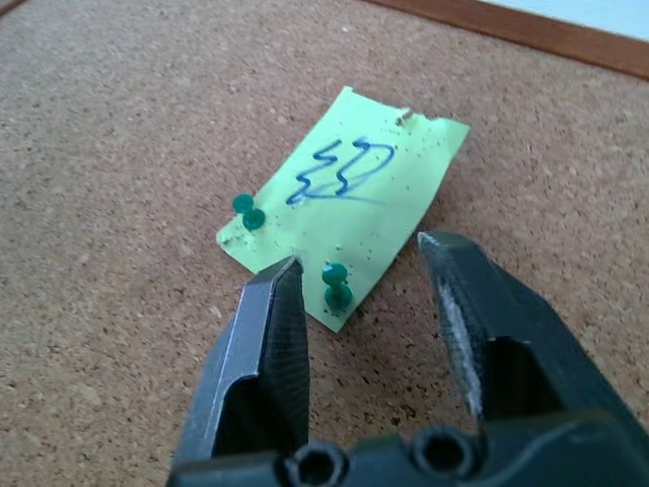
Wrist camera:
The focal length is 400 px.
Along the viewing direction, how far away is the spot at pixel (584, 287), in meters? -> Depth: 0.113 m.
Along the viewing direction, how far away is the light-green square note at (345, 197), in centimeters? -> The light-green square note at (345, 197) sits about 13.4 cm away.
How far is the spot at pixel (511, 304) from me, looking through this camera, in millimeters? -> It's roughly 65 mm from the lens.
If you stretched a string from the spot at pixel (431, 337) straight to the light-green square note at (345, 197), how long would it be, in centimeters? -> Straight line: 5.3 cm.
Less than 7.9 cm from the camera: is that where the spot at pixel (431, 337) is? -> no
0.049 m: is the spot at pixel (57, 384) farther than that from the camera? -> yes
